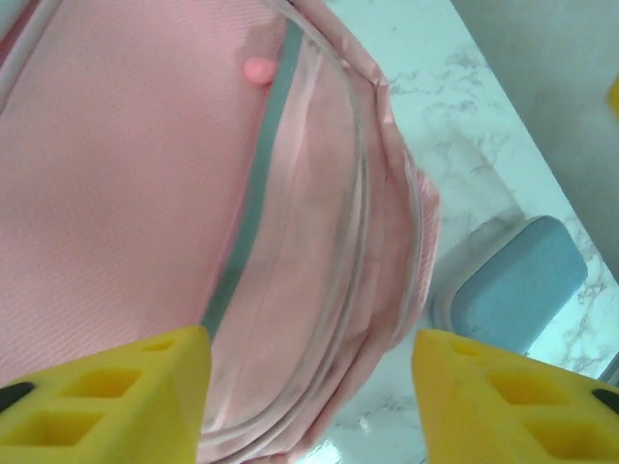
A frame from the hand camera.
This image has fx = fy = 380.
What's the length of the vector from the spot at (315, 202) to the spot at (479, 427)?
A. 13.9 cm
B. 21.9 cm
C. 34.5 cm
A
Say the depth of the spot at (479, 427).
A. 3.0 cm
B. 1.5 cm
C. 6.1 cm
C
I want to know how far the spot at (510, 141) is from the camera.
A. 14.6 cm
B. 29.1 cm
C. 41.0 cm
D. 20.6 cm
C
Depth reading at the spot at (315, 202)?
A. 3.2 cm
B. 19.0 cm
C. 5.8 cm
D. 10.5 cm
B
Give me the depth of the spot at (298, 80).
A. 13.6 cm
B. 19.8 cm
B
